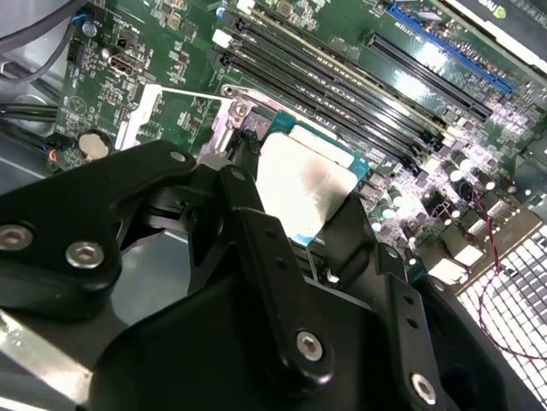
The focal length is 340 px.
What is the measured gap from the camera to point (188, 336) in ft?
0.21

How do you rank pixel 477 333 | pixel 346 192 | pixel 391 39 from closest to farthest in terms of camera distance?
pixel 477 333, pixel 346 192, pixel 391 39

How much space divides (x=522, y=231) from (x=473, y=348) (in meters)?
0.17

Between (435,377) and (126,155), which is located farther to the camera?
(126,155)

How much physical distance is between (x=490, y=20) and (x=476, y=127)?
10.7cm

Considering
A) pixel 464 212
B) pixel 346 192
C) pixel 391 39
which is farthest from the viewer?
pixel 464 212

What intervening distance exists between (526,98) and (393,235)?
12.5 centimetres

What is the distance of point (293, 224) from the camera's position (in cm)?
16.0

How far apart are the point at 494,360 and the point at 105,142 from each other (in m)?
0.24

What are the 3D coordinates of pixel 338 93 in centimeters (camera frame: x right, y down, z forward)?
(4.1, -6.8, 21.0)

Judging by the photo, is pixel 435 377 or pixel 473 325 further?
pixel 473 325

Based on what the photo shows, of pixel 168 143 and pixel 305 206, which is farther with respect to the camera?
pixel 305 206

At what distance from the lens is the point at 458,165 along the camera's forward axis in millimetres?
226

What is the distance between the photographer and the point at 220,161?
0.13 meters

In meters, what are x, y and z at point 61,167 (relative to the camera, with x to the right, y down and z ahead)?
(-0.156, -0.026, 0.247)

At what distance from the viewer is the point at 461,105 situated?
0.20m

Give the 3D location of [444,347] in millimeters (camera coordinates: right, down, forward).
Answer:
(51, 42, 99)

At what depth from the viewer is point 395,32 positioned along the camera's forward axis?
192mm

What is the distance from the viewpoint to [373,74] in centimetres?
20.4

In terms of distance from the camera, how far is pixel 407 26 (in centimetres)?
19.0

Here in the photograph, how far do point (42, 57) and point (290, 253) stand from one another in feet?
0.78

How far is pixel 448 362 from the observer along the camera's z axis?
95 millimetres

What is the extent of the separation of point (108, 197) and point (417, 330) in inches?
3.24
